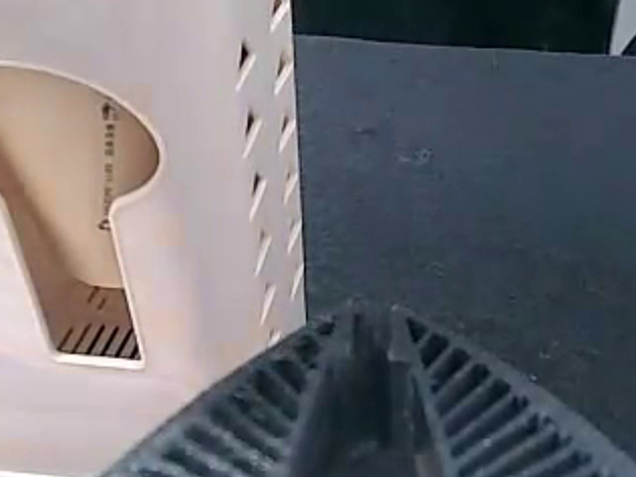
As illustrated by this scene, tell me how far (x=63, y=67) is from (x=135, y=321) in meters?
0.068

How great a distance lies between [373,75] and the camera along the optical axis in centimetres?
43.7

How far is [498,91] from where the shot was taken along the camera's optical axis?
417mm

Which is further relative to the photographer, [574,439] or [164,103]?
[164,103]

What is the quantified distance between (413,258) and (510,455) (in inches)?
9.01

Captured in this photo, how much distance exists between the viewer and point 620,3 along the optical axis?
5.981ft

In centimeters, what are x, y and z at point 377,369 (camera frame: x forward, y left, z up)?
(12.7, -0.8, -1.8)

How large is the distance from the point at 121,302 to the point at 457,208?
0.517 ft

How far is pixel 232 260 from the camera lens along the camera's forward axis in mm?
208

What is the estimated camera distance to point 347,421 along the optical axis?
12.3 centimetres

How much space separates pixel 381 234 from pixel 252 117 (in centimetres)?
14.6

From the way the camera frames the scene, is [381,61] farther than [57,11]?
Yes

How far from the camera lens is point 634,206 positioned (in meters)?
0.342

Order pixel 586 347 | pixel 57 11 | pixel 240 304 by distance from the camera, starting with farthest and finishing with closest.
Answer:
pixel 586 347 > pixel 240 304 > pixel 57 11

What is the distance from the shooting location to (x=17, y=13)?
0.550ft

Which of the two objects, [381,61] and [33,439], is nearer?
[33,439]

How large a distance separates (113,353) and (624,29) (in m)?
1.825

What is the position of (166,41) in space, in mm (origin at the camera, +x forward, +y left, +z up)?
(170, 28, 36)

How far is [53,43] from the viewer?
171mm

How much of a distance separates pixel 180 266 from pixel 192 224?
12 mm

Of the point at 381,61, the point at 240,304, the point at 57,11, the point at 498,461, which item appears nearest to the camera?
the point at 498,461

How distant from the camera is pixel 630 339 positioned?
0.935 ft

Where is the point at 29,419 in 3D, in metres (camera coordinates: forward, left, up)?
(0.251, 0.073, -0.046)
